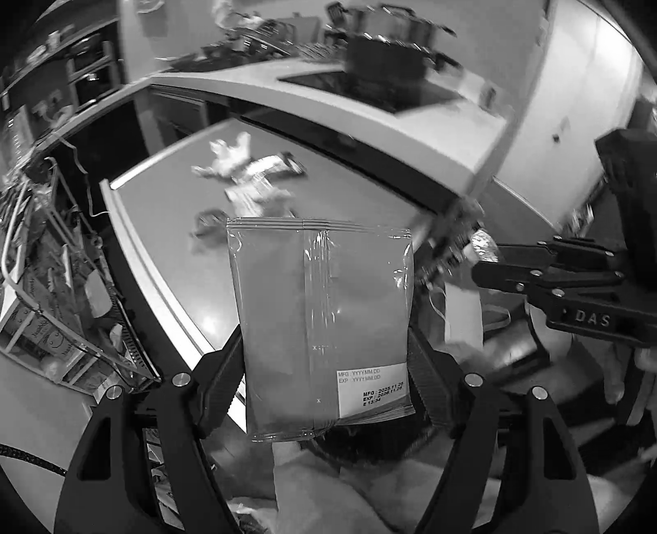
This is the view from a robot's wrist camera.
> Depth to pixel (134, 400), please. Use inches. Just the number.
2.4
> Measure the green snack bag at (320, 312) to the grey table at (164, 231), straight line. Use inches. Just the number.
13.0
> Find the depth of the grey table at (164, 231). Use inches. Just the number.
12.6
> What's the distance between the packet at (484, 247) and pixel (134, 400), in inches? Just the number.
8.3
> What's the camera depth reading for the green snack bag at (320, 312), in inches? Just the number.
4.2
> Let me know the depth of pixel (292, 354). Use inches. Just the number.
4.0
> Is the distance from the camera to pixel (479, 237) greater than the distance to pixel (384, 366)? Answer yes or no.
yes
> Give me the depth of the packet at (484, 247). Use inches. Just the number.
6.0
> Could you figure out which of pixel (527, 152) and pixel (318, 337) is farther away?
pixel (527, 152)
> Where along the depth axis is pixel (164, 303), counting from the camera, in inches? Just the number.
9.4
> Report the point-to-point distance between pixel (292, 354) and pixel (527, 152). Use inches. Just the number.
96.4
